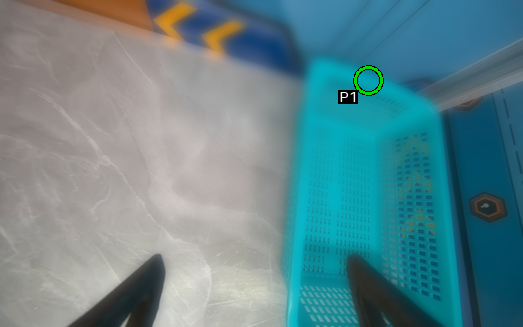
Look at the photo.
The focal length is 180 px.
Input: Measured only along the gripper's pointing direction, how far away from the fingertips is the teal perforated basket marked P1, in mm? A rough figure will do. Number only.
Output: 257
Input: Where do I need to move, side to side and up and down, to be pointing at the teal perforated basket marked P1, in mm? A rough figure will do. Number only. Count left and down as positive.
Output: -179, -63
